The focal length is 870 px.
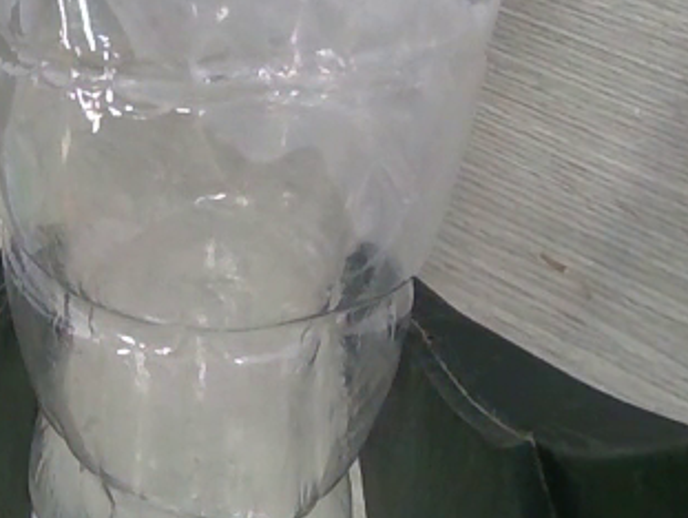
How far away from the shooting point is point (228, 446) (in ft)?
0.408

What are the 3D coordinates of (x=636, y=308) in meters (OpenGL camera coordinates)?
(0.087, -0.014, -0.279)

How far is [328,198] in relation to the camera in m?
0.123

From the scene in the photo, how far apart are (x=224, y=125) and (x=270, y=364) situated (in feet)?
0.109

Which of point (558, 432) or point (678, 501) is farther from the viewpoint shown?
point (558, 432)

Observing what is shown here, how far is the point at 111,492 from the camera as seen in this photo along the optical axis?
0.420 feet

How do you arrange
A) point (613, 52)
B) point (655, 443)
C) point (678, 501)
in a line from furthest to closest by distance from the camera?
point (613, 52) > point (655, 443) > point (678, 501)

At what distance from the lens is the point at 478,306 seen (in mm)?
289

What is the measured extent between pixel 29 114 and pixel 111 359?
0.117 feet

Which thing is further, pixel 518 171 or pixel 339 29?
pixel 518 171

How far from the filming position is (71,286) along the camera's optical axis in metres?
0.119

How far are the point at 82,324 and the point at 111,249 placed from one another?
0.038 ft

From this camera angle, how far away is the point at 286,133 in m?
0.118

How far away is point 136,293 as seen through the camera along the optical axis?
11.7cm

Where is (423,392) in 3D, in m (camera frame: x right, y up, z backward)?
(0.008, -0.014, -0.097)

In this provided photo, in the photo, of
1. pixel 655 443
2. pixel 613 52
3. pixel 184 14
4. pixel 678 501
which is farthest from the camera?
pixel 613 52

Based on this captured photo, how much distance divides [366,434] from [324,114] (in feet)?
0.158

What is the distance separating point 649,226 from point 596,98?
0.138ft

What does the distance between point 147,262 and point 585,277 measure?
19.3cm

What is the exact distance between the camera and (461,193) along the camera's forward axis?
0.946 ft

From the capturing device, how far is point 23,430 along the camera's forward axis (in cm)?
11.9

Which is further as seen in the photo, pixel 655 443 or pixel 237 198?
pixel 237 198

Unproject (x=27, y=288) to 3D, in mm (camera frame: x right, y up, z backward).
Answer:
(-44, -4, -116)
